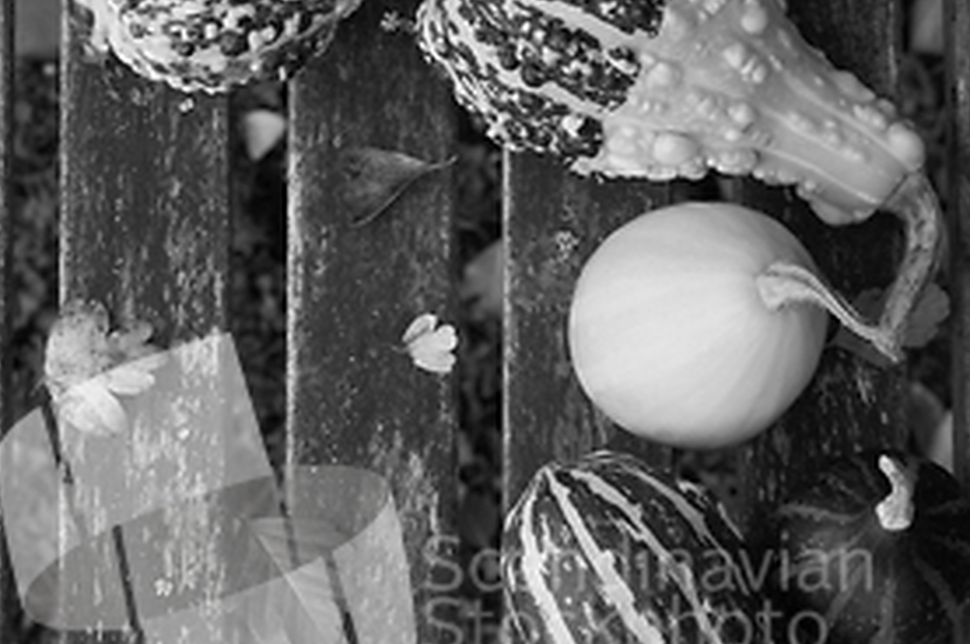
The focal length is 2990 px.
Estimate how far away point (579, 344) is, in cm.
84.6
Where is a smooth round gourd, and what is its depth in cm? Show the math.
Position in the image: (695, 327)
Opposite edges: (572, 358), (817, 306)
Size in pixels = √((817 - 572)² + (358 - 306)²) = 250 px
True size ≈ 6.9 cm
Depth = focal length × true size / size in pixels = 2990 × 6.9 / 250 = 82.5 cm
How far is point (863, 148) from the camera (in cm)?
83.6
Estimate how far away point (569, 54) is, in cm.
80.7
